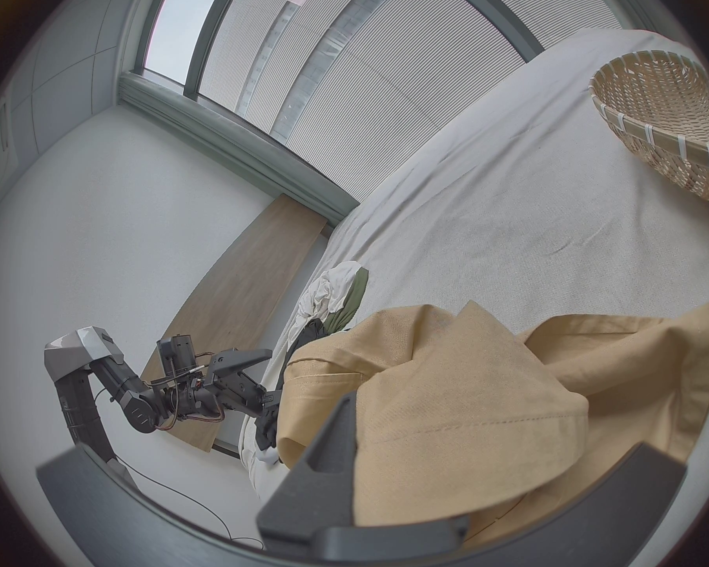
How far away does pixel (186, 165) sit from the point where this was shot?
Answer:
Approximately 104.2 cm.
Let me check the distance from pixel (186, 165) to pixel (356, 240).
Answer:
Approximately 136.2 cm.
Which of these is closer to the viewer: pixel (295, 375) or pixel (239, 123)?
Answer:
Pixel (295, 375).
